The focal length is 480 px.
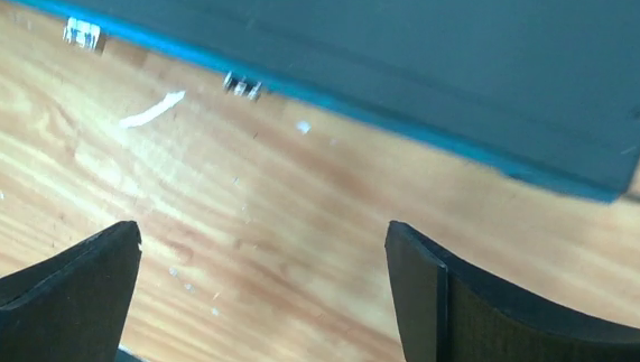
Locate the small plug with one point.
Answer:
(242,83)

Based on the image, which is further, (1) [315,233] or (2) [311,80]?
(1) [315,233]

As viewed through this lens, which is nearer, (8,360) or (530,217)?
(8,360)

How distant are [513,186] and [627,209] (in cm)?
5.3

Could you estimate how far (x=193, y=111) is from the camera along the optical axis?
222 mm

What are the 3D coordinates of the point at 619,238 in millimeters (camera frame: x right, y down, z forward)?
(137, 26, 233)

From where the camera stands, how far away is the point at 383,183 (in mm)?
227

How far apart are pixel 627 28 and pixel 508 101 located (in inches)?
1.97

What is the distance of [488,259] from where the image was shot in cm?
23.1

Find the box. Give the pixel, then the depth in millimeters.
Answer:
(436,8), 181 millimeters

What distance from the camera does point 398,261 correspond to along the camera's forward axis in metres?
0.138

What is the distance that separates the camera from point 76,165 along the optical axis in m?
0.221

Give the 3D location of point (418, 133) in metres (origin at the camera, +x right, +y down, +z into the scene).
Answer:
(0.037, -0.018, 0.186)

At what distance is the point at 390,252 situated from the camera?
0.149 m

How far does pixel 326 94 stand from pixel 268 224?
0.074 metres

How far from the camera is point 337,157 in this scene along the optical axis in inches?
8.89

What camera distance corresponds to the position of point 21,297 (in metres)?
0.084

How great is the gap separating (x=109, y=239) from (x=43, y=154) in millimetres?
128

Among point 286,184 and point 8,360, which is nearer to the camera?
point 8,360
